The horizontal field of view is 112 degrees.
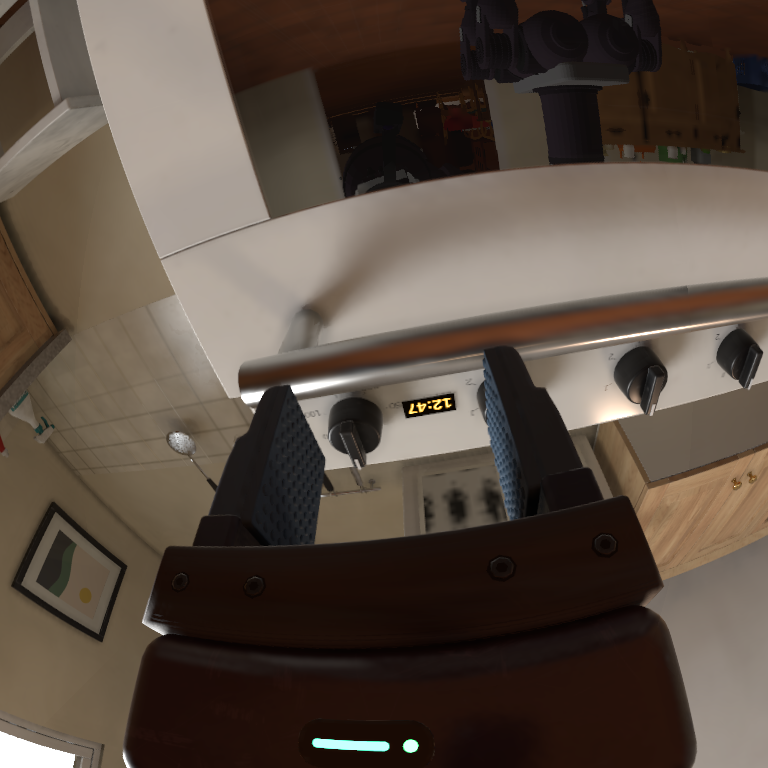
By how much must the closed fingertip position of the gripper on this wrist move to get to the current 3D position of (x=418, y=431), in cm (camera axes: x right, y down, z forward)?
(2.1, 2.6, 15.4)

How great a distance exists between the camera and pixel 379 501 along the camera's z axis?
134.4 cm

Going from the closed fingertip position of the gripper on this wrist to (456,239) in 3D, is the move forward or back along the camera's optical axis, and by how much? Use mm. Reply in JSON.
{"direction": "forward", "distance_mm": 49}

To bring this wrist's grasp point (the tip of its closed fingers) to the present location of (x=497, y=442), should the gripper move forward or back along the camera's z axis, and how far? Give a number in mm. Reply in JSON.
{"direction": "back", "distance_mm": 20}

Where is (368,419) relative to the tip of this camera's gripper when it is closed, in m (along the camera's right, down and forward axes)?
(-0.014, 0.014, 0.121)

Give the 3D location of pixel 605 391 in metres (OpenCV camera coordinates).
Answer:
(0.165, 0.006, 0.261)

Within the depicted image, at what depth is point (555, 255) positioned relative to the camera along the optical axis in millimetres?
182

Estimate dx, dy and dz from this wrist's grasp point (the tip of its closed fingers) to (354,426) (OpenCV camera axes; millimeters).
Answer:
(-22, 18, 116)

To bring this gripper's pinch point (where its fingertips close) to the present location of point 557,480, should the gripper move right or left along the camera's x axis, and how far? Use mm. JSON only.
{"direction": "right", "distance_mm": 31}

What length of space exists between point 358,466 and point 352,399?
0.147 ft

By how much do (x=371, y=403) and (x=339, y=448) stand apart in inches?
1.49

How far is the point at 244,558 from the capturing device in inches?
2.65

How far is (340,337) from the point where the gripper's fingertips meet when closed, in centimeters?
9.4

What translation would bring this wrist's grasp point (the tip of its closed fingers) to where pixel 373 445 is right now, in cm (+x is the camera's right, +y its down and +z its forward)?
(-1.1, 3.2, 13.1)

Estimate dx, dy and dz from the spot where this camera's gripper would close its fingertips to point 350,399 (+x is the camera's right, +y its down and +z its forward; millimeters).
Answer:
(-26, 1, 131)

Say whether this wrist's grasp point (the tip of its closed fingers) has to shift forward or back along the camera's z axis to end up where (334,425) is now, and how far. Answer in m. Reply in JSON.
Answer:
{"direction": "forward", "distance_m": 0.121}

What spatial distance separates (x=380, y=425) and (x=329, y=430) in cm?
3.4

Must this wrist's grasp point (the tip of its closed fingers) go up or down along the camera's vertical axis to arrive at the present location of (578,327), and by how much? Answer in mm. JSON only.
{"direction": "up", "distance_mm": 31}

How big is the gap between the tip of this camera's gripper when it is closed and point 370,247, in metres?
0.09

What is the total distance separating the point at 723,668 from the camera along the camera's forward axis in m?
0.89
